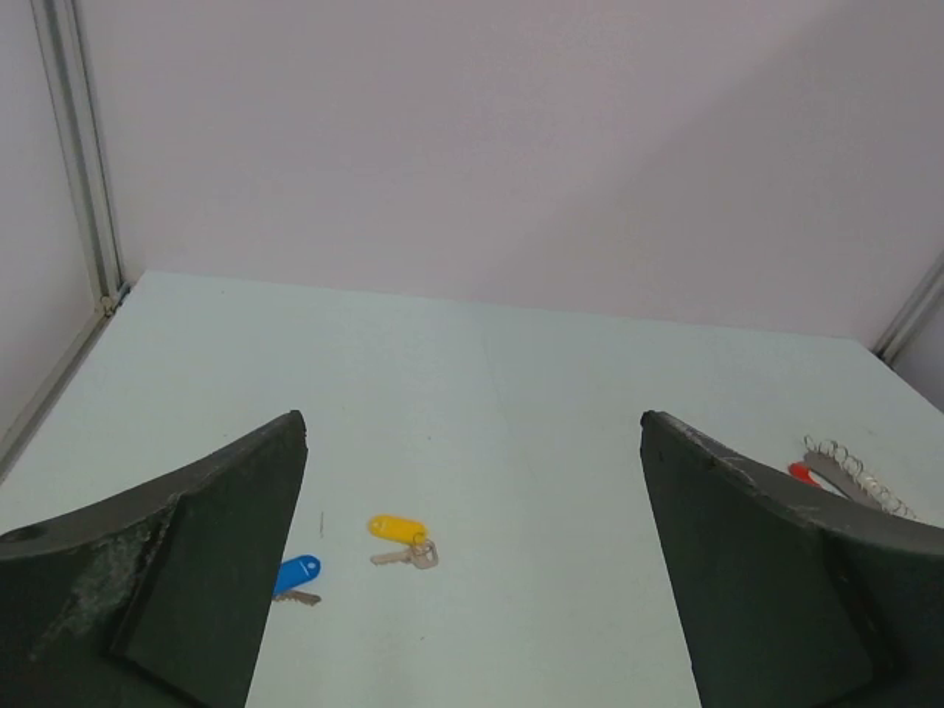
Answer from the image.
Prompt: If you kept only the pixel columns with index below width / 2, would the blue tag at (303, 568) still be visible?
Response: yes

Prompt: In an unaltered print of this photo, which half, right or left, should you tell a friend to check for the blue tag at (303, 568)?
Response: left

